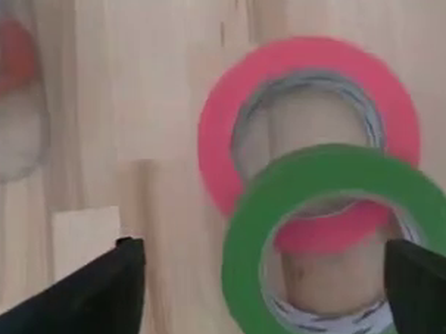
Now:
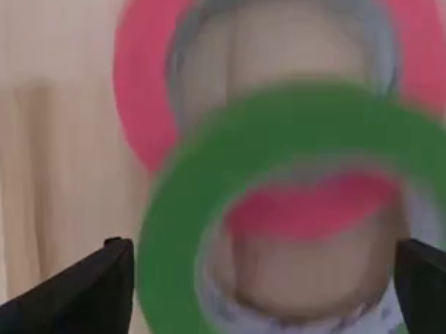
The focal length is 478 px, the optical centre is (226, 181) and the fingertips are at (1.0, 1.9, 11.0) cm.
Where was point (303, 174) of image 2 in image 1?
[326, 208]
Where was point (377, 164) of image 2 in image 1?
[371, 197]
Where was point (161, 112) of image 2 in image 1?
[230, 173]
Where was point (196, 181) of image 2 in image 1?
[258, 215]
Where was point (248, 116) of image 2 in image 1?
[287, 173]
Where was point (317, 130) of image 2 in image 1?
[330, 178]
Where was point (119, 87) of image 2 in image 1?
[201, 158]
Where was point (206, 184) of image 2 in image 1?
[264, 217]
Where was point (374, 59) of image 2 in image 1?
[368, 134]
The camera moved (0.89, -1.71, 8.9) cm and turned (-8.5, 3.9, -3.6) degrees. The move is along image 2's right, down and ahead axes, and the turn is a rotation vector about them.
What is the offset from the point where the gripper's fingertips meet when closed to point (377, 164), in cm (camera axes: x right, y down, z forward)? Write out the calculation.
Same point in image 1: (371, 197)
Lens distortion: small
Without the rotation = (371, 197) rotated by (8.5, -3.9, 3.6) degrees = (338, 134)
Disparity in x = 338 - 377 = -39 px
Pixels from centre = 338 - 226 = 112 px
Depth = (focal length * move right - pixels from centre * move ahead) / disparity = (478 * 0.89 - 112 * 8.9) / (-39) = (425.42 - 996.8) / (-39) = -571.38 / (-39) = 14.7 cm
Right of the camera = (x - centre x) * depth / focal length = (377 - 226) * 14.7 / 478 = 4.6 cm
Down from the camera = (y - centre y) * depth / focal length = (164 - 181) * 14.7 / 478 = -0.5 cm
Offset = (right, down, depth) - fingertips = (4.6, -0.5, 14.7) - (1.0, 1.9, 11.0) = (3.6, -2.4, 3.7) cm
Would closing now pinch that exact spot? no
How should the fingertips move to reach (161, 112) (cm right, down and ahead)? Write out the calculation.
Same point in image 1: (230, 173)
Lens distortion: small
Without the rotation = (230, 173) rotated by (8.5, -3.9, 3.6) degrees = (200, 101)
Disparity in x = 200 - 161 = 39 px
Pixels from centre = 200 - 226 = -26 px
Depth = (focal length * move right - pixels from centre * move ahead) / disparity = (478 * 0.89 - (-26) * 8.9) / 39 = (425.42 - (-231.4)) / 39 = 656.82 / 39 = 16.8 cm
Right of the camera = (x - centre x) * depth / focal length = (161 - 226) * 16.8 / 478 = -2.3 cm
Down from the camera = (y - centre y) * depth / focal length = (112 - 181) * 16.8 / 478 = -2.4 cm
Offset = (right, down, depth) - fingertips = (-2.3, -2.4, 16.8) - (1.0, 1.9, 11.0) = (-3.3, -4.3, 5.8) cm
Would closing now pinch that exact spot? no
